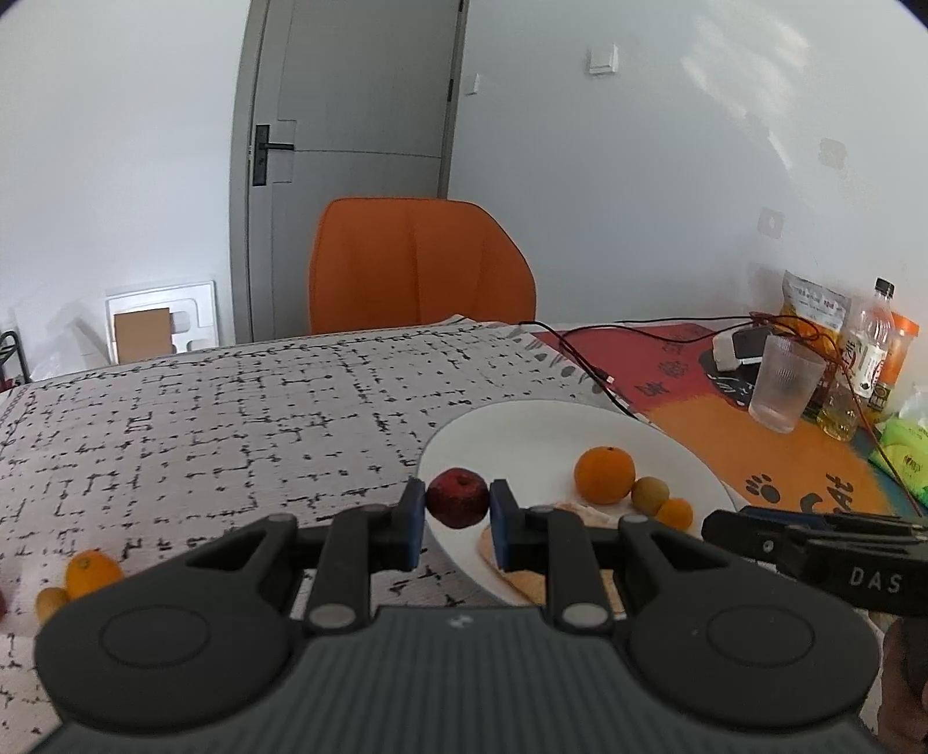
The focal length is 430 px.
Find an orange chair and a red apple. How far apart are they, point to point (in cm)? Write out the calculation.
Orange chair: pixel (418, 261), depth ≈ 81.7 cm
Red apple: pixel (459, 497), depth ≈ 13.6 cm
Difference in the image plane ≈ 29.3 cm
Depth difference = 81.7 - 13.6 = 68.1 cm
Straight-line distance = √(difference in the image plane² + depth difference²) = √(29.3² + 68.1²) = 74.1 cm
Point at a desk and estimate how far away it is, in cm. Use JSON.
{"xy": [232, 406], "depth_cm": 33.9}
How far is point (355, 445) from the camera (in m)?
0.317
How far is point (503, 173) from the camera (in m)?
1.351
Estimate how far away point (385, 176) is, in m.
1.555
